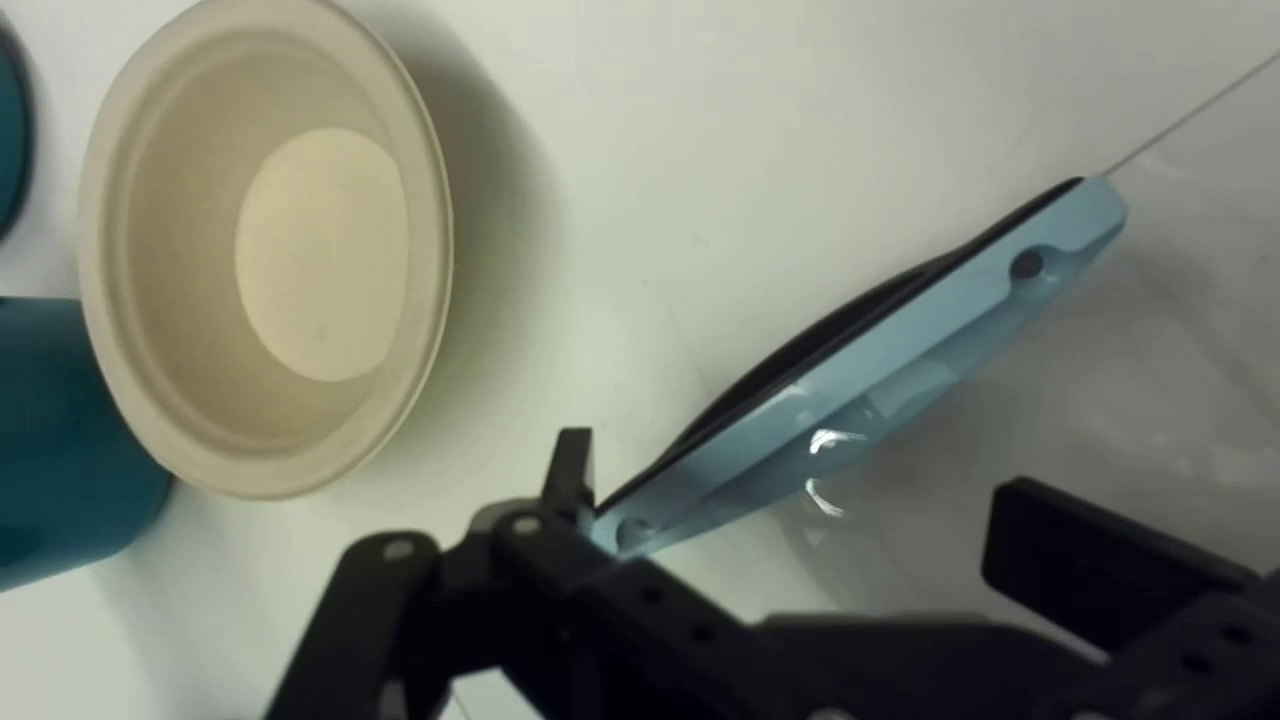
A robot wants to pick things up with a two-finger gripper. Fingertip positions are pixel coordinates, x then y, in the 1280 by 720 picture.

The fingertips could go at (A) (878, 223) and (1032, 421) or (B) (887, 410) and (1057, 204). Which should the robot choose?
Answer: A

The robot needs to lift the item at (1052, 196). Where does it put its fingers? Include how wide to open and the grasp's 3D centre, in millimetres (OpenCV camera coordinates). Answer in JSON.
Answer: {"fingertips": [[803, 310], [920, 469]], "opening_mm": 46, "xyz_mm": [52, 7, 174]}

